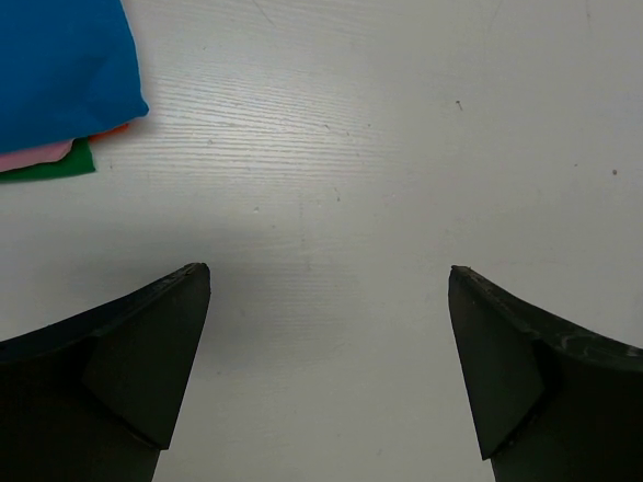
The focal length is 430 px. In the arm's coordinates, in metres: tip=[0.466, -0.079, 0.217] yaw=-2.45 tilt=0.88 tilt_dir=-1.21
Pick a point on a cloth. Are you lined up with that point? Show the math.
Cloth: at (69, 69)
Where the gripper would land if lowered vertically: (245, 231)
Offset right in the picture ≈ -0.101 m
Offset up in the picture ≈ 0.094 m
Picture right, in the arm's axes = (cos(yaw), sin(yaw)) = (cos(-2.45), sin(-2.45)) = (-0.770, -0.638)
Picture up, in the arm's axes = (-sin(yaw), cos(yaw)) = (0.638, -0.770)
Move = offset right · picture right + offset up · picture up = -0.101 · (-0.770, -0.638) + 0.094 · (0.638, -0.770) = (0.138, -0.008) m
Target = tip + move = (0.466, -0.079) + (0.138, -0.008) = (0.604, -0.087) m
Length of the move = √(0.138² + (-0.008)²) = 0.138 m
Lined up (within 0.02 m)? 0.138 ≥ 0.02, so no
